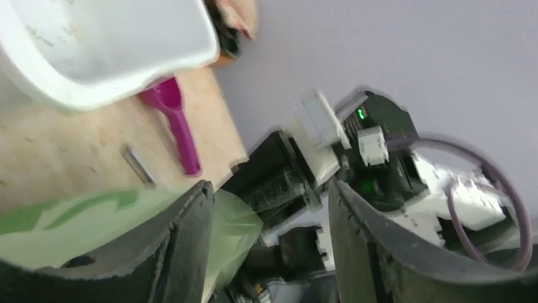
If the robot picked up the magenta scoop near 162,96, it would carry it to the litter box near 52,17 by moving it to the left in the frame.
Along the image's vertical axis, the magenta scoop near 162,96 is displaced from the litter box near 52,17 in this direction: down.
